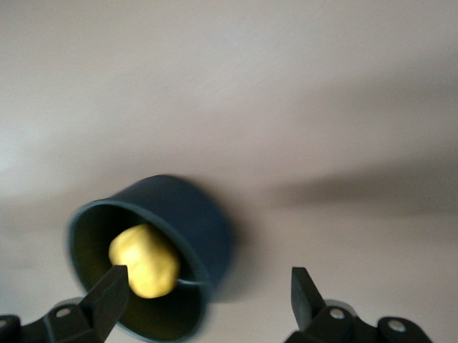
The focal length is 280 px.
With respect to the fingers, the pot located at (194, 207) is located on the left.
The fingertips would come level with the pot located at (194, 207) after a forward move of 12.3 cm.
